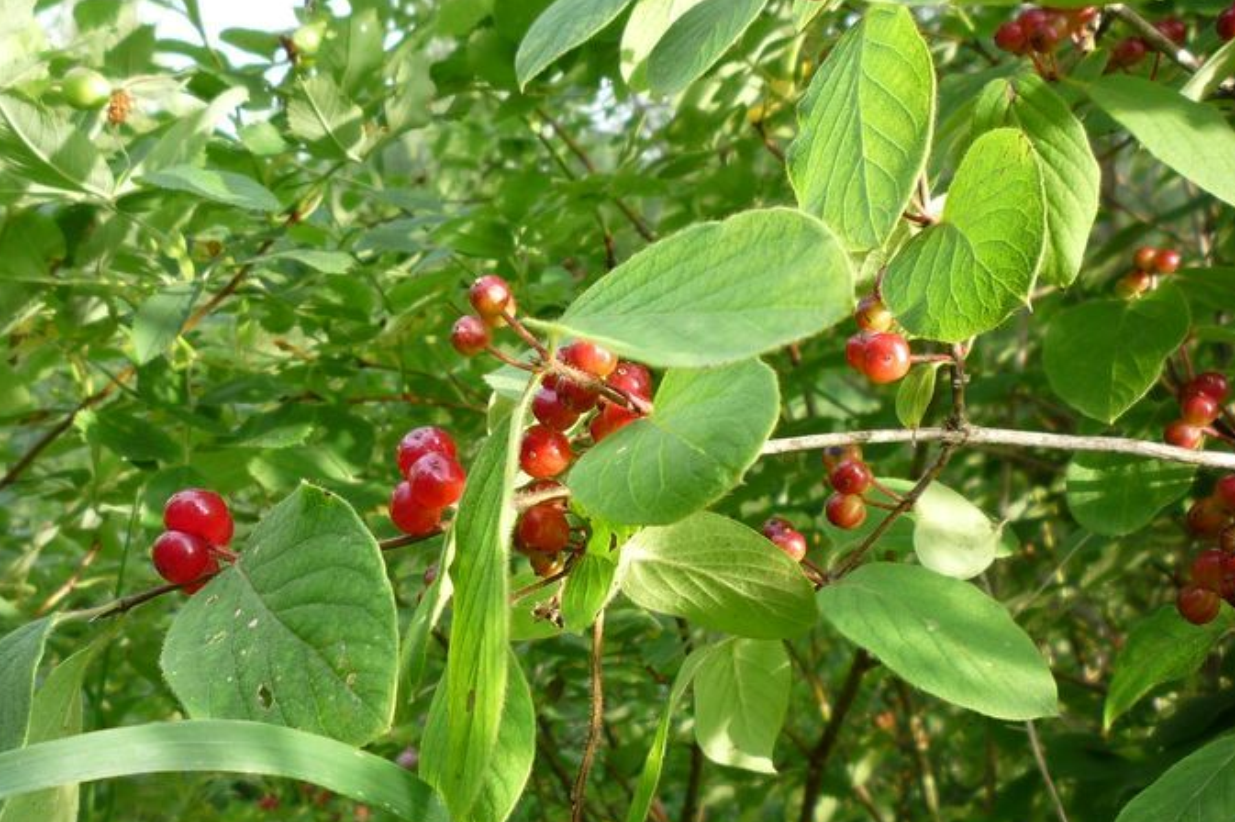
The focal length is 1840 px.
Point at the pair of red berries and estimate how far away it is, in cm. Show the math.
Location: (426, 481)
Edges: (413, 536), (437, 428)
Apparent span = sqrt((437 - 413)^2 + (536 - 428)^2) = 111 px
Actual span: about 1.5 cm
Depth = focal length * actual span / apparent span = 1840 * 1.5 / 111 = 24.9 cm
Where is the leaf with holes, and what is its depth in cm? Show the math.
Location: (294, 628)
Edges: (232, 718), (362, 523)
Apparent span = sqrt((362 - 232)^2 + (718 - 523)^2) = 234 px
Actual span: about 2.8 cm
Depth = focal length * actual span / apparent span = 1840 * 2.8 / 234 = 22.0 cm
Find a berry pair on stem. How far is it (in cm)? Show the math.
Location: (193, 538)
Edges: (178, 584), (208, 490)
Apparent span = sqrt((208 - 178)^2 + (584 - 490)^2) = 99 px
Actual span: about 1.4 cm
Depth = focal length * actual span / apparent span = 1840 * 1.4 / 99 = 26.0 cm
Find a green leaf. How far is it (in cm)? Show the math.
Location: (481, 613)
Edges: (459, 819), (533, 382)
Apparent span = sqrt((533 - 459)^2 + (819 - 382)^2) = 443 px
Actual span: about 4.9 cm
Depth = focal length * actual span / apparent span = 1840 * 4.9 / 443 = 20.4 cm
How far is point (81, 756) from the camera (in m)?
0.233
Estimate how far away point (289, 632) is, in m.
0.218
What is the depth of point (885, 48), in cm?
23.9
